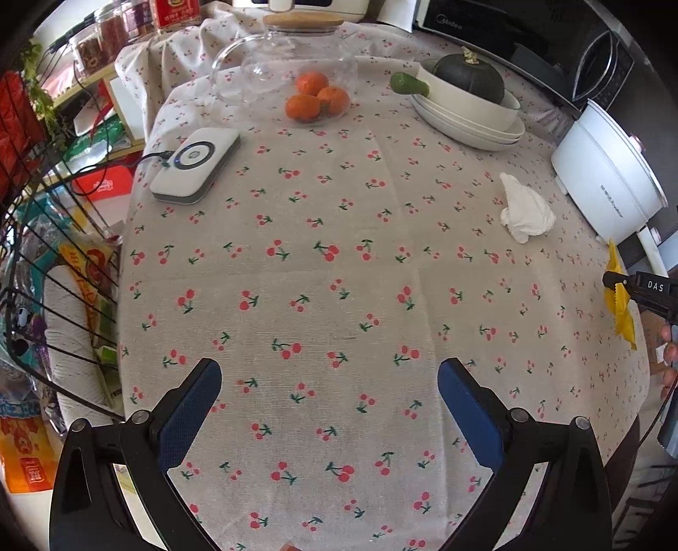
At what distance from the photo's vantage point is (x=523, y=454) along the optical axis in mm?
46

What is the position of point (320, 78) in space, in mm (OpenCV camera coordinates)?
(-14, -260, 250)

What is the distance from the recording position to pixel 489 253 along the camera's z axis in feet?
0.68

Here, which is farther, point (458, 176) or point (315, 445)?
point (458, 176)

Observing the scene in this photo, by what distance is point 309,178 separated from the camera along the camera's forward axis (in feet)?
0.69

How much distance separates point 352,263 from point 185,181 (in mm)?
157

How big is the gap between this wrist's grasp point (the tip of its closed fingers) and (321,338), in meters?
0.03

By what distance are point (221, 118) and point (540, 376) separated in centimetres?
42.4

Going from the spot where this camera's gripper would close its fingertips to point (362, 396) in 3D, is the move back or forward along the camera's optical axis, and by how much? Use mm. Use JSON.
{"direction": "forward", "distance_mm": 20}

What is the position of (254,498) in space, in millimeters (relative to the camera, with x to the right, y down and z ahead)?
(-48, 131, 116)

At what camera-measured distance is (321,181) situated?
0.694 ft

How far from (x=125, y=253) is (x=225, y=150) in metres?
0.13

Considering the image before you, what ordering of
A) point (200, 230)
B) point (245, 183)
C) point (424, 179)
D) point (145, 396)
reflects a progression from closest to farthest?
point (145, 396), point (200, 230), point (245, 183), point (424, 179)

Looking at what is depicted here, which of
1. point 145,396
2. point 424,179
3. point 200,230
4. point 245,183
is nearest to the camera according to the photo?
point 145,396

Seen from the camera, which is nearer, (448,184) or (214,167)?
(214,167)

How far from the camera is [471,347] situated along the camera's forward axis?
0.559 feet

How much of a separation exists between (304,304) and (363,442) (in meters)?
0.10

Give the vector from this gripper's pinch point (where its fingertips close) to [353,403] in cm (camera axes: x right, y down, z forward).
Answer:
(1.3, 3.7, 1.8)

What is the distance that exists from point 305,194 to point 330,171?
37mm

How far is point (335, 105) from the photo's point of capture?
24.4 centimetres

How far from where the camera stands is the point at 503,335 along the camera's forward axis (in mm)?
177

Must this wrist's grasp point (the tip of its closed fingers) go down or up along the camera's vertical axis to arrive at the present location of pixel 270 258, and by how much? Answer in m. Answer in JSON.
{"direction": "up", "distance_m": 0.054}

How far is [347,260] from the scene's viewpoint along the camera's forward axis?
185 mm

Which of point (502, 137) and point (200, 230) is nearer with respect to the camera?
point (200, 230)

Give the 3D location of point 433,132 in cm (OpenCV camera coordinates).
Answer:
(12.9, -19.5, 26.9)

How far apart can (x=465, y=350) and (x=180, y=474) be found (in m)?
0.22

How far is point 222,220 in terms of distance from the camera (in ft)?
0.61
